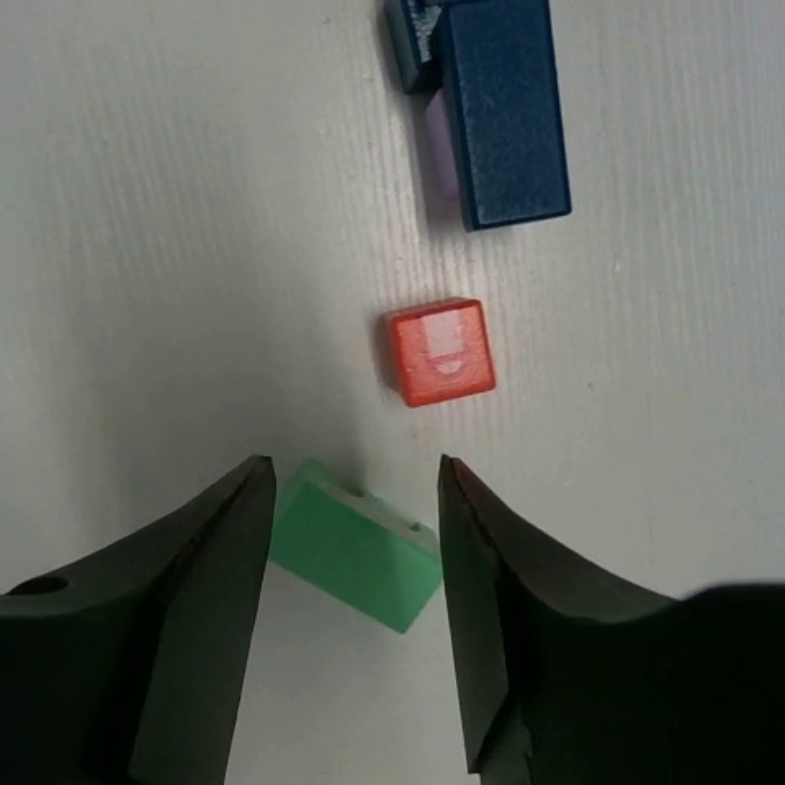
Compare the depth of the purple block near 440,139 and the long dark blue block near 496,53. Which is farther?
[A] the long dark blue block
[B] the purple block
B
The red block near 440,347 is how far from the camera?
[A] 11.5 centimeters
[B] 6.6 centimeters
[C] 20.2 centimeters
C
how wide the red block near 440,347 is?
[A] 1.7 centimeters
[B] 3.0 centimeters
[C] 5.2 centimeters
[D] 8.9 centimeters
B
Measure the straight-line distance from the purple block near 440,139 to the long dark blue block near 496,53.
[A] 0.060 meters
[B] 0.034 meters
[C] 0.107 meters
B
